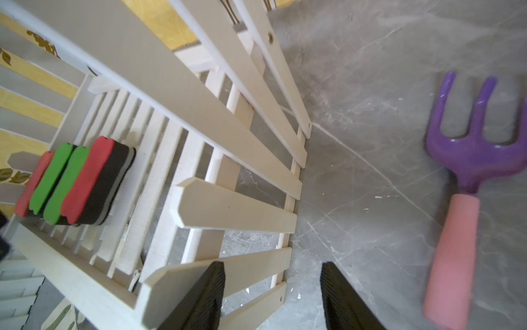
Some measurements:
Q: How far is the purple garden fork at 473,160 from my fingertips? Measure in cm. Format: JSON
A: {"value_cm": 21.1}
